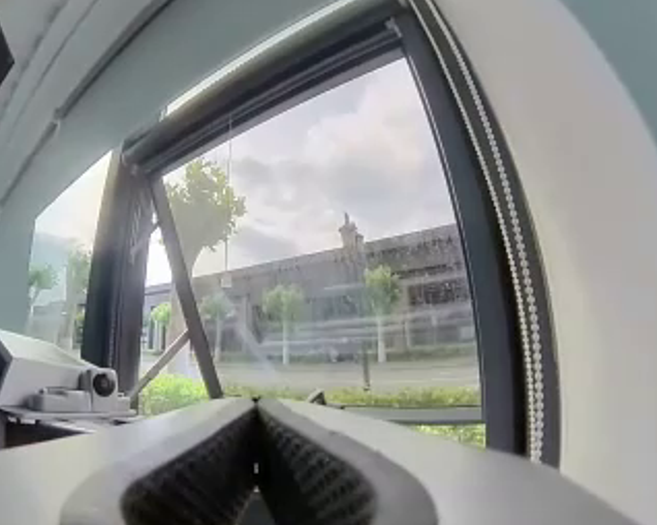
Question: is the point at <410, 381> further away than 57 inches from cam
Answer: no

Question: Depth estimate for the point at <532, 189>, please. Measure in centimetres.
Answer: 30.1

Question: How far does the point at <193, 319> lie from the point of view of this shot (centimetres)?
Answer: 83.1

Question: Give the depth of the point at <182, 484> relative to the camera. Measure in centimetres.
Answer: 6.4

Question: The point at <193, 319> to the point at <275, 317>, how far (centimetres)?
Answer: 26.9

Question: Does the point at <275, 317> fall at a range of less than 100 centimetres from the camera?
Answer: yes

